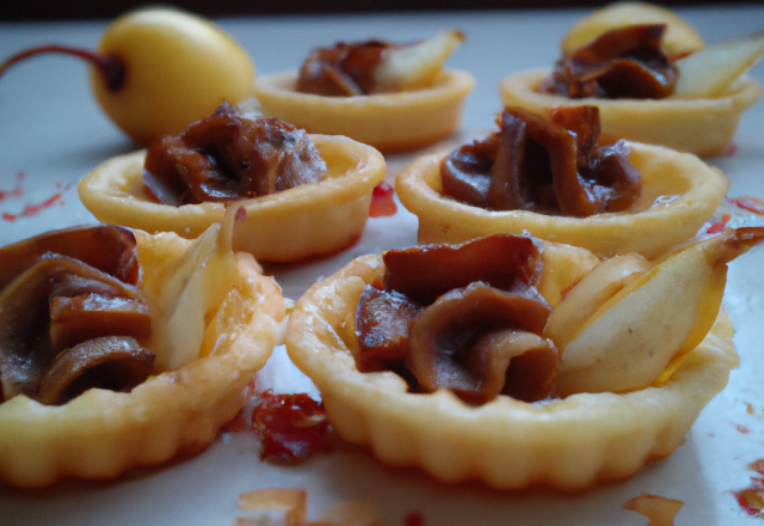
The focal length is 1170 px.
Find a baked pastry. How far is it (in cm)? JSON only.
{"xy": [511, 422], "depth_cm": 14.3}
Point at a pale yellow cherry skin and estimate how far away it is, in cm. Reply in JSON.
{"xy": [171, 72], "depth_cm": 26.9}
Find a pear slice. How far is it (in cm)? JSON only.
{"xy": [192, 295], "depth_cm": 15.9}
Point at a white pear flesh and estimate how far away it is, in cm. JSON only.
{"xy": [652, 320], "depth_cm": 15.3}
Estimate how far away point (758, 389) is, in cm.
17.1
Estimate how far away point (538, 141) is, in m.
0.20
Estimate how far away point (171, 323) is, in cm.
15.9
